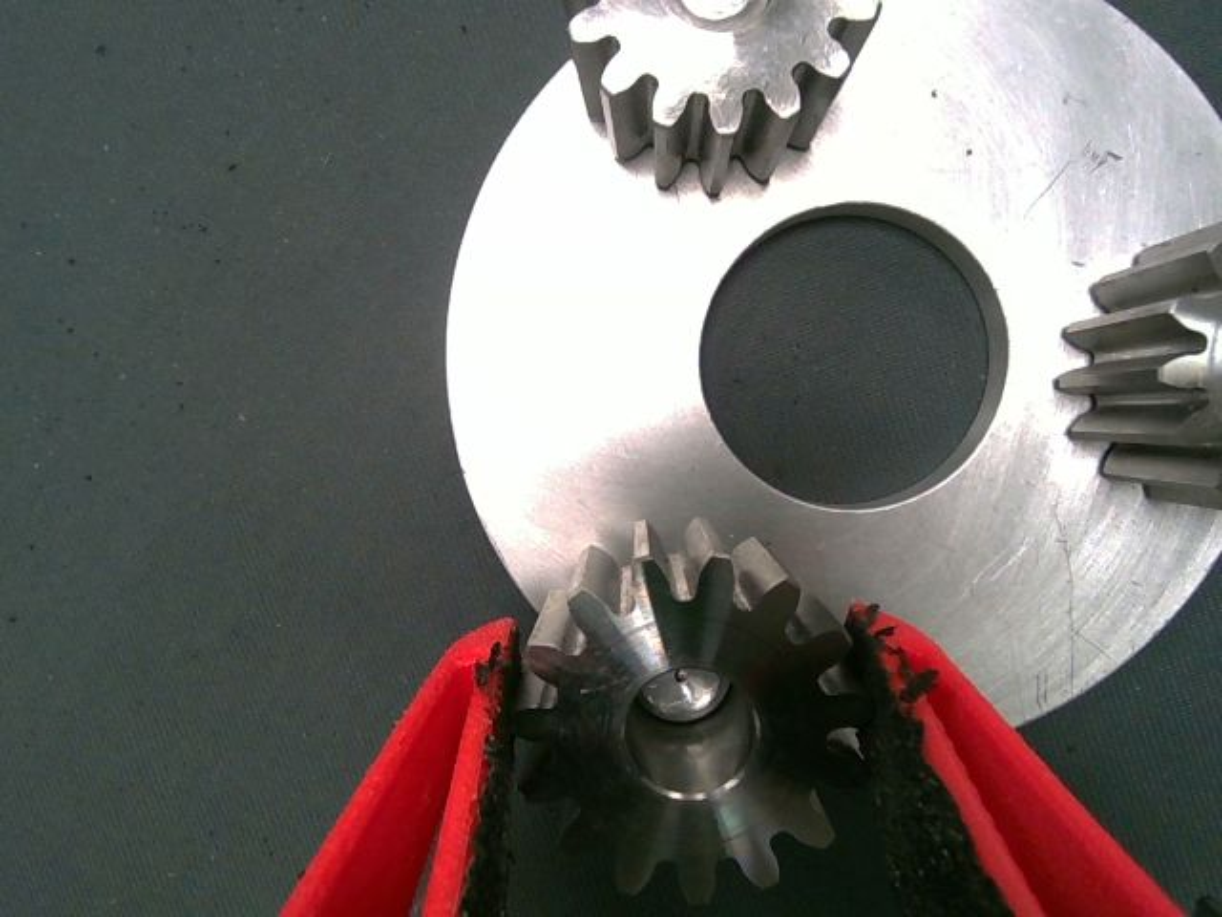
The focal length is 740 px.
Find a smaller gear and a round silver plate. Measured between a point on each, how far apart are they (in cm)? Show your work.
Smaller gear: at (1152, 377), depth ≈ 10.0 cm
Round silver plate: at (1024, 132), depth ≈ 11.8 cm
Gap in the image plane ≈ 4.2 cm
Depth gap = 11.8 − 10.0 = 1.8 cm
Distance = √(gap in the image plane² + depth gap²) = √(4.2² + 1.8²) = 4.6 cm
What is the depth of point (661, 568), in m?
0.09
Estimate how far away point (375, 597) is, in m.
0.13
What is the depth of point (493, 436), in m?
0.12
